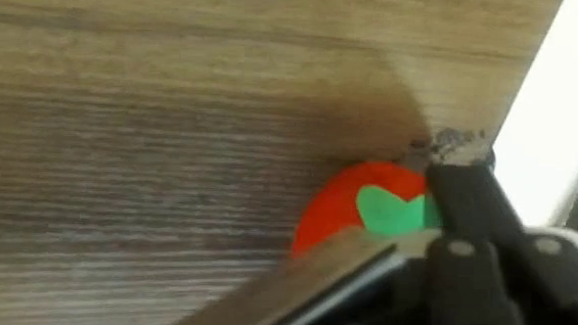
Query: Quick check: how far is the spot at pixel <315, 58> from the spot at pixel <207, 125>, in mm? No need to be exact. Reply in plain English.
Result: A string stretched from the spot at pixel <315, 58> to the spot at pixel <207, 125> would measure 34 millimeters.
Query: Which is farther from the spot the photo was taken from, the spot at pixel <315, 58> or the spot at pixel <569, 38>? Reply in plain English.
Result: Ranking the spot at pixel <315, 58> and the spot at pixel <569, 38> by depth, the farther comes out as the spot at pixel <569, 38>.
Query: I'm trying to figure out if the spot at pixel <90, 73> or the spot at pixel <573, 167> is closer to the camera. Which? Reply in plain English.
Result: Looking at the spot at pixel <90, 73> and the spot at pixel <573, 167>, what sits nearer the lens is the spot at pixel <90, 73>.
Query: Depth reading at the spot at pixel <379, 263>, in mm? No need to be exact. Reply in plain English.
Result: The spot at pixel <379, 263> is at a depth of 118 millimeters.
Query: So is the spot at pixel <171, 319> further from the camera than 180 millimeters, would you say?
Result: Yes.
